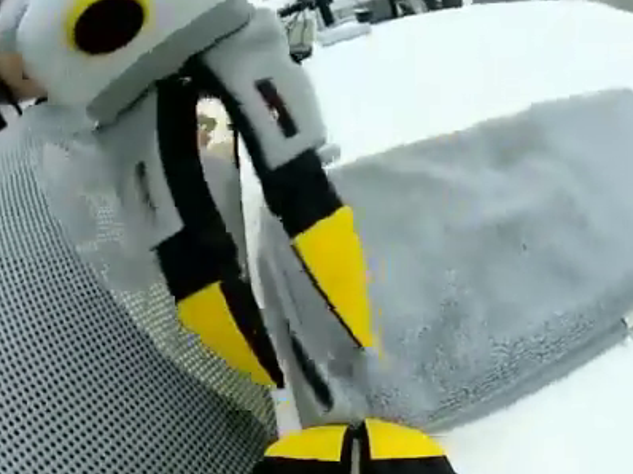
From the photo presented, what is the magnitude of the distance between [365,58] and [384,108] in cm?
22.5

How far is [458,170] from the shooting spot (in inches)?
7.81

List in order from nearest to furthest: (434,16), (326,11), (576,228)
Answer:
(576,228) < (434,16) < (326,11)

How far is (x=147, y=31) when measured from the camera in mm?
80

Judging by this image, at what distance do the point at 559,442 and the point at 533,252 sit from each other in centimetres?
9.4

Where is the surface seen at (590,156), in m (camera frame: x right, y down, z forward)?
(0.183, -0.061, 0.168)

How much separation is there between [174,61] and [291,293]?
0.13 meters

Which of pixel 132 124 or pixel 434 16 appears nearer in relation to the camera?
pixel 132 124

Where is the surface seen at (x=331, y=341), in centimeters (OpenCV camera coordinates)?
(0.7, 4.8, 15.1)

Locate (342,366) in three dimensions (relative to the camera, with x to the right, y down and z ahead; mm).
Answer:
(11, 56, 139)

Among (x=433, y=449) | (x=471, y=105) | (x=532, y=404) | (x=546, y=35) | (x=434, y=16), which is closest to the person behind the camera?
(x=433, y=449)

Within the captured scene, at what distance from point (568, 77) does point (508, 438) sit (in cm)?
39.0

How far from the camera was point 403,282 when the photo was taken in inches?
6.29

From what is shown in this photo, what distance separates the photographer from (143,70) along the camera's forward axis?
9.7 cm

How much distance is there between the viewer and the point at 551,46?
1.174 feet

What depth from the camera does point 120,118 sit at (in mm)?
114

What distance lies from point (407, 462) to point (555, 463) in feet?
0.26

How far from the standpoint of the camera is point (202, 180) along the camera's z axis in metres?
0.12

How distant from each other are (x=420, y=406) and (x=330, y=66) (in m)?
0.53

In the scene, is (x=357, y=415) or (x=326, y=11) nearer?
(x=357, y=415)

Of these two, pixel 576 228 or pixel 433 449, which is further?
pixel 576 228

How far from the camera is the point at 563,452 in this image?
8.7 cm

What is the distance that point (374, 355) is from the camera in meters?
0.14
